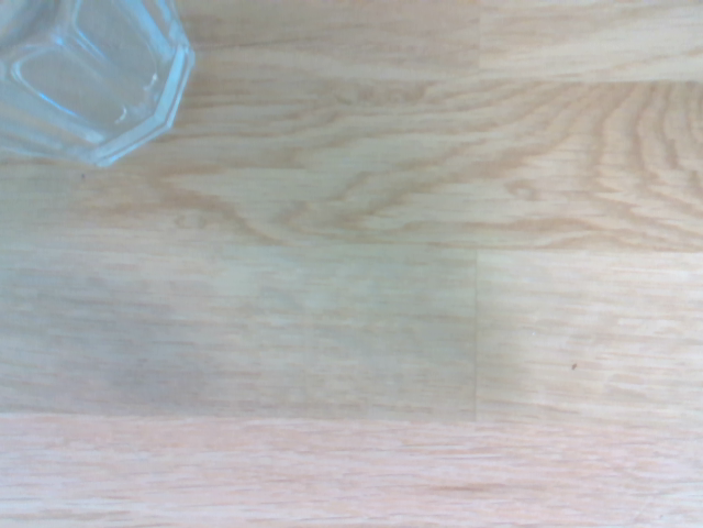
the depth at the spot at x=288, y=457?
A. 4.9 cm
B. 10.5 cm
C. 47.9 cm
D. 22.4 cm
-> D
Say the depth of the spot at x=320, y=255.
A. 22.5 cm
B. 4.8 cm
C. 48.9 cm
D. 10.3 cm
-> A
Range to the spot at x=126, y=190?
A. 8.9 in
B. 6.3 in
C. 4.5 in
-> A
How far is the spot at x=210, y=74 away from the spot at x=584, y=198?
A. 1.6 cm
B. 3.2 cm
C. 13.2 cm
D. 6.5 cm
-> C
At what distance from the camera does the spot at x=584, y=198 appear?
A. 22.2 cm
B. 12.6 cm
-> A
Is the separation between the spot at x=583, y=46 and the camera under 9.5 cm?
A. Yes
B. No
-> B
